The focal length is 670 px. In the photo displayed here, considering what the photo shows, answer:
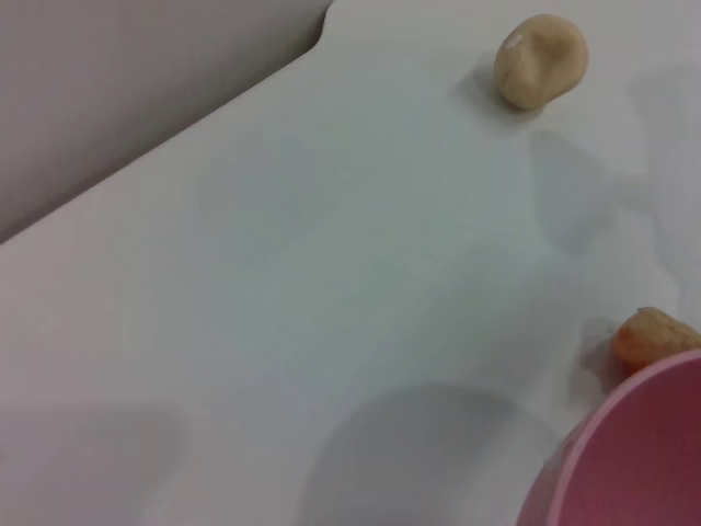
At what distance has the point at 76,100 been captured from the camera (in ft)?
1.13

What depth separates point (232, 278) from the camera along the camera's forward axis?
13.54 inches

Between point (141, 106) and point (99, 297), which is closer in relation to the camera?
point (99, 297)

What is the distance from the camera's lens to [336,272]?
358 mm

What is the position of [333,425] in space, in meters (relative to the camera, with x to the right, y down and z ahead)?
(-0.004, 0.075, 0.311)

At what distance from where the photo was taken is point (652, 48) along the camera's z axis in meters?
0.53

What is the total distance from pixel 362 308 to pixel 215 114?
0.507ft

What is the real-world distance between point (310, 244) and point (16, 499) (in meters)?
0.18

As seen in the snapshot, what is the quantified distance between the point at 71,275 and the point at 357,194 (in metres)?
0.16

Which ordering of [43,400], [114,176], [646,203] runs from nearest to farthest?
[43,400], [114,176], [646,203]

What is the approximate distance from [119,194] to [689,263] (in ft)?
1.10

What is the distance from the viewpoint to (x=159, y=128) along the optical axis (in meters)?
0.41

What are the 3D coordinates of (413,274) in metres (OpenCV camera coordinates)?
(0.039, 0.005, 0.367)

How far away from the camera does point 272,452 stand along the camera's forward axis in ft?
0.98

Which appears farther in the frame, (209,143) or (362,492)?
(209,143)

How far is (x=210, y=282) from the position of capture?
34.0cm

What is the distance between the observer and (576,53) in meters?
0.43

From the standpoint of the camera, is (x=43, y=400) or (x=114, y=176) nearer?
(x=43, y=400)

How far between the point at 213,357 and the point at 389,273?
0.11m

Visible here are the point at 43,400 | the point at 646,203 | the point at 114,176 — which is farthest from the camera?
the point at 646,203

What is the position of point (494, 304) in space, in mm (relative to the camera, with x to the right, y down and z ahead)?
(83, 21, 367)

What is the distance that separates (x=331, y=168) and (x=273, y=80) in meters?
0.08

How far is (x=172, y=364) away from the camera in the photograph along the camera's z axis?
12.30 inches
